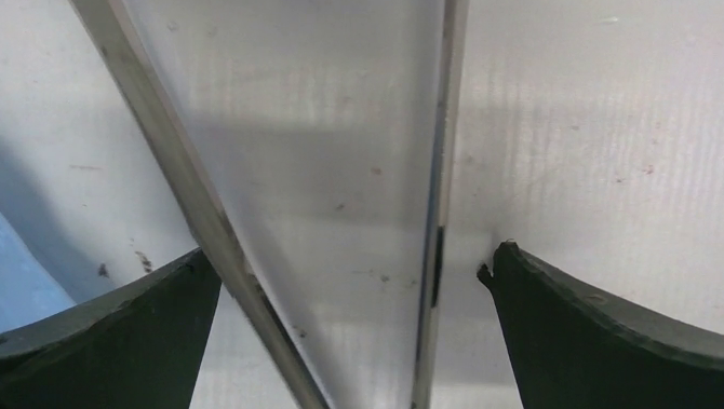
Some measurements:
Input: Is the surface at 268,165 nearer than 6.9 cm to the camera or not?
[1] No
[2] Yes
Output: 1
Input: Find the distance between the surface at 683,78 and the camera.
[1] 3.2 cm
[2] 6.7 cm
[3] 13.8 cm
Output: 3
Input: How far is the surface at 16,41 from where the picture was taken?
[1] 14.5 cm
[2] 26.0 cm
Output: 1
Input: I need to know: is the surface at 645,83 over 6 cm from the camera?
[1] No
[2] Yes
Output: 2
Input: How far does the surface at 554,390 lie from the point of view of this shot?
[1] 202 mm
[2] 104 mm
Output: 2
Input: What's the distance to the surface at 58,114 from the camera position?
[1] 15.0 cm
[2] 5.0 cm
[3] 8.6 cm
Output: 1
